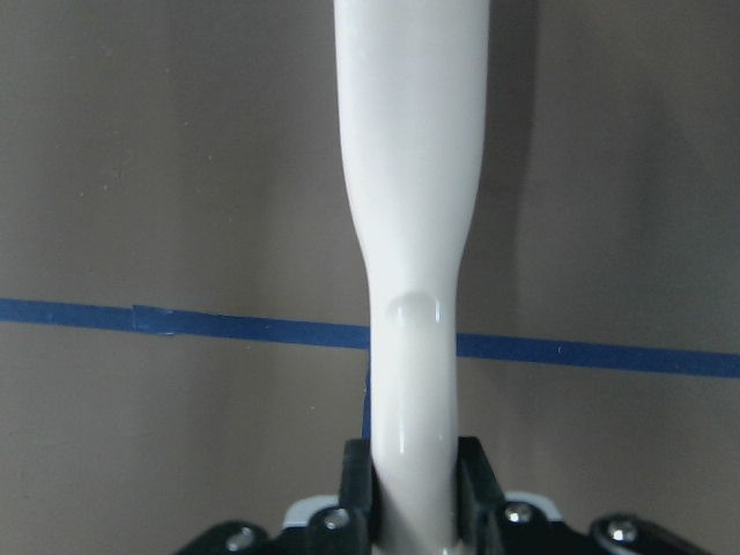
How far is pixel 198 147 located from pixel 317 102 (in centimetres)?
4.9

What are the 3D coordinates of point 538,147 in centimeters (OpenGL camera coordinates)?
(6.0, 4.7, -19.8)

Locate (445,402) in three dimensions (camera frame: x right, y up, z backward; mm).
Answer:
(19, -35, -144)

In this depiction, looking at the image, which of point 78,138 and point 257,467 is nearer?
point 78,138

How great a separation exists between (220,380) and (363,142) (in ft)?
0.40

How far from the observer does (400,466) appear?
140 mm

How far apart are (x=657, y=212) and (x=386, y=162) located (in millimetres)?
117

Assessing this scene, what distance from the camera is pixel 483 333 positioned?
0.21 m

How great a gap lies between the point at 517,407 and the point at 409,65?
5.56 inches

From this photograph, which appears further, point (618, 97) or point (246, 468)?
point (246, 468)

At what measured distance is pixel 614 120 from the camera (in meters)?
0.20

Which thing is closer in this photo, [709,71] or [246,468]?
[709,71]

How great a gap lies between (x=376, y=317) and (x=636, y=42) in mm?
138

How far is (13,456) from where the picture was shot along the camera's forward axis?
0.755ft

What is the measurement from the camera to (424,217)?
0.481 ft

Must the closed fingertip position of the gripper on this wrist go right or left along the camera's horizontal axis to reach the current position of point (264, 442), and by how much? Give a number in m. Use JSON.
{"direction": "left", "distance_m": 0.058}

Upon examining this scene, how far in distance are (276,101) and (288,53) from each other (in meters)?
0.02

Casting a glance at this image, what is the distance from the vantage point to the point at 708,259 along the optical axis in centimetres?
20.3

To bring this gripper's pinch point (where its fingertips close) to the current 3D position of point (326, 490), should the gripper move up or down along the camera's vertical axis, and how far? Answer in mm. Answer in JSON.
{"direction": "down", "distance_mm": 32}

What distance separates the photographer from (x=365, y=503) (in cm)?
12.1

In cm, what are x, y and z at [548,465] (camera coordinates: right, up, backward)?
(7.1, -7.9, -22.1)

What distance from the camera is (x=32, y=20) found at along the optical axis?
0.646 feet

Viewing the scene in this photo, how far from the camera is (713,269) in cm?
20.4

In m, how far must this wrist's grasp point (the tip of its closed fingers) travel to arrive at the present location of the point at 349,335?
0.07

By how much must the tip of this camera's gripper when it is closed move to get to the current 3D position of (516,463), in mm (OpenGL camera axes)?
(47, -18, -62)
